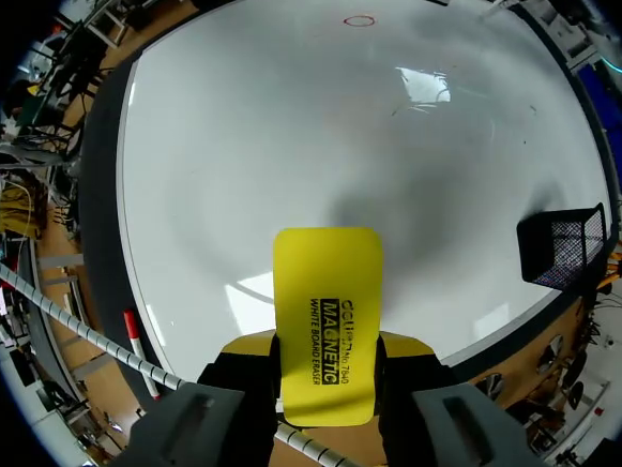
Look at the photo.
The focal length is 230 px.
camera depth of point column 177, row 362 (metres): 0.207
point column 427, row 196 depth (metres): 0.182
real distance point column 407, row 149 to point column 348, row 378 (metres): 0.188
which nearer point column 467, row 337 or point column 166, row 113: point column 467, row 337
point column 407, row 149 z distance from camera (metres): 0.184
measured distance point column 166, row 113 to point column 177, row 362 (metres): 0.304
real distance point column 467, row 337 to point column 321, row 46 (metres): 0.360
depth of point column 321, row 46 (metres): 0.192
